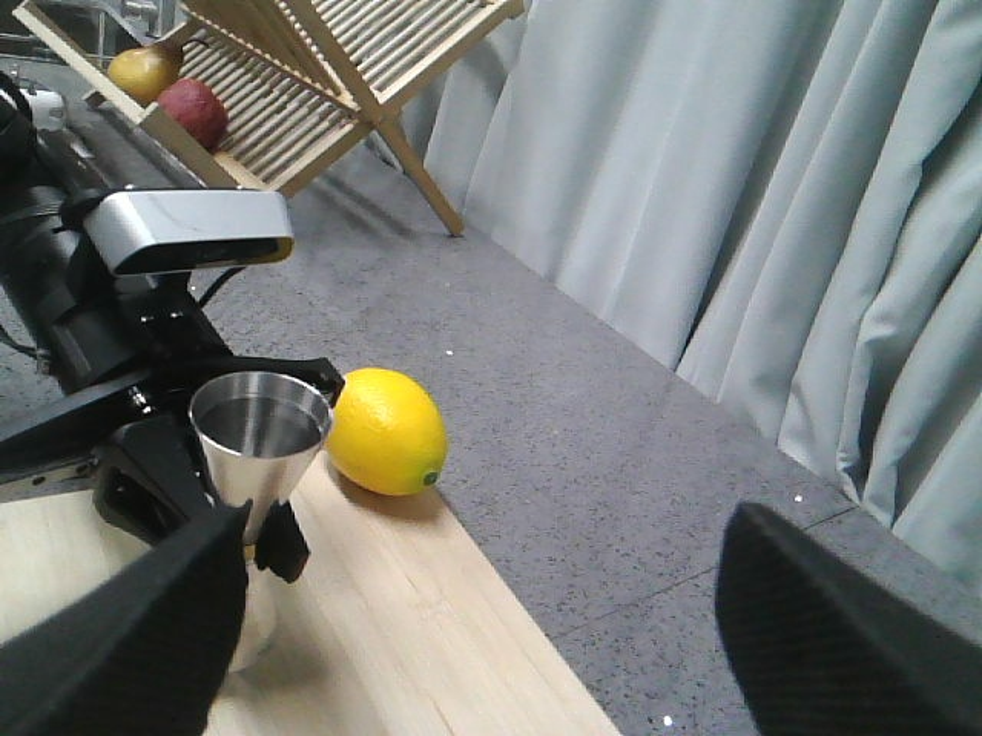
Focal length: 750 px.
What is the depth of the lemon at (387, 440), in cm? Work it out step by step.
Actual size ≈ 6.9 cm
Edge pixels: (371, 490), (409, 375)
Size in pixels = √((409 - 371)² + (490 - 375)²) = 121 px
Distance from the camera = focal length · actual size / size in pixels = 750 · 6.9 / 121 = 42.8 cm
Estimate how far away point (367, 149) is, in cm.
115.0
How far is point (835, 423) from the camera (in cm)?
60.3
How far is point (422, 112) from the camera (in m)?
1.033
